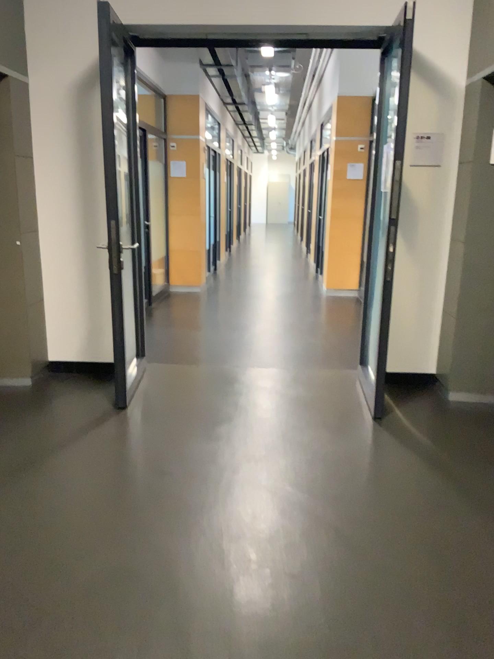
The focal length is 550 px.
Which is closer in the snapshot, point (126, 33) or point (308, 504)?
point (308, 504)

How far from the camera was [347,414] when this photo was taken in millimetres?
3594

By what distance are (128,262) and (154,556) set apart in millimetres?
2450

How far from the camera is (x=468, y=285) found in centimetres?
363

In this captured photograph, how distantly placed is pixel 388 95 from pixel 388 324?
5.06 feet

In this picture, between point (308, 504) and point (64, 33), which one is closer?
point (308, 504)

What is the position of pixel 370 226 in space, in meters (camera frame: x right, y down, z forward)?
(0.91, -0.75, 4.09)

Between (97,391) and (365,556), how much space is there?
2.35m

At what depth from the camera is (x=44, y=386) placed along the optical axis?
158 inches

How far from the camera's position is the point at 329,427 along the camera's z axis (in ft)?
11.1

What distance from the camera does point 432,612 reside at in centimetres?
191

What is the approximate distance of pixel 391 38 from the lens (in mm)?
3455

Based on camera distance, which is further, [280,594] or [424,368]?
[424,368]

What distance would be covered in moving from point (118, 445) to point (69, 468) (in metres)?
0.33

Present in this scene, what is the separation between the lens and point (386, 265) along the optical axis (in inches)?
152

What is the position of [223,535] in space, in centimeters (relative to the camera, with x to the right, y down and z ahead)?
(-10, 87, 231)

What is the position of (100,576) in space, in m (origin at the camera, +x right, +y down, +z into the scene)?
(-0.55, 0.92, 2.05)

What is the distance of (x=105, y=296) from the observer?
411cm

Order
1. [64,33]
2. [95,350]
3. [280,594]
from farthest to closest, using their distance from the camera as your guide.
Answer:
[95,350] → [64,33] → [280,594]

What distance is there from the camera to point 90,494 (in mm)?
2592

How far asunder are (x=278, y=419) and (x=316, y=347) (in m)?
1.58

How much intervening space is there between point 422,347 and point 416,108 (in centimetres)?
167

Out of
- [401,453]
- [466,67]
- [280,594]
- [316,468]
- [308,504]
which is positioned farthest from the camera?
[466,67]
